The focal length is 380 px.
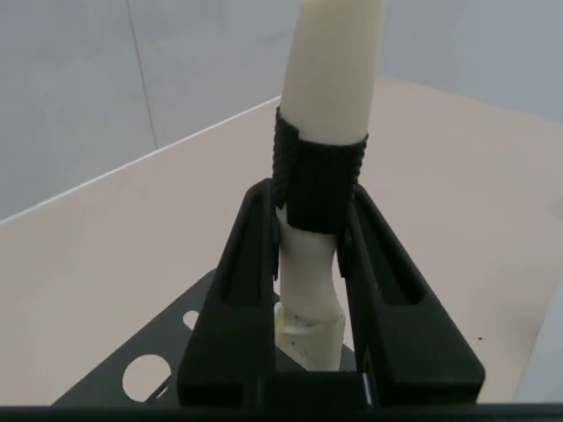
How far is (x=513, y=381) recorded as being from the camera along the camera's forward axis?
1.109ft

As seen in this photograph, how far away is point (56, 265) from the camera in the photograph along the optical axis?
0.425 meters

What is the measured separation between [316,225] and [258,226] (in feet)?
0.048

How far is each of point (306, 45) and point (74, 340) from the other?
37.7 centimetres

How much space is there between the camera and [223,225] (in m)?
0.491

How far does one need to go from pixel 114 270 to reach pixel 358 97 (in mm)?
410

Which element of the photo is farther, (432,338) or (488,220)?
(488,220)

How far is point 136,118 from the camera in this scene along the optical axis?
20.89 inches

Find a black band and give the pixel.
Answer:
[318, 176]

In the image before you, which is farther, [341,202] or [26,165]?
[26,165]

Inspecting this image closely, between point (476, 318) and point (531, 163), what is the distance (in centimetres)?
39.0

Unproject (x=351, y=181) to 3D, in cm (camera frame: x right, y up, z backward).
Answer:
(1.6, 0.7, -9.0)

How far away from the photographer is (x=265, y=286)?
80 millimetres

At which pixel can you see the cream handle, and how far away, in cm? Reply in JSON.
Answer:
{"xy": [330, 81], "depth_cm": 7.8}

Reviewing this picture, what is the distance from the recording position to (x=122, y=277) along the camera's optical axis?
0.416 m

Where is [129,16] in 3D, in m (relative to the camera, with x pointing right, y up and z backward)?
(-0.184, 0.234, -0.461)

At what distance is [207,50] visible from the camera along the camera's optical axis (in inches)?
22.37

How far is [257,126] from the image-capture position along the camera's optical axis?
0.683m

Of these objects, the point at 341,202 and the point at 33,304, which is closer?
the point at 341,202
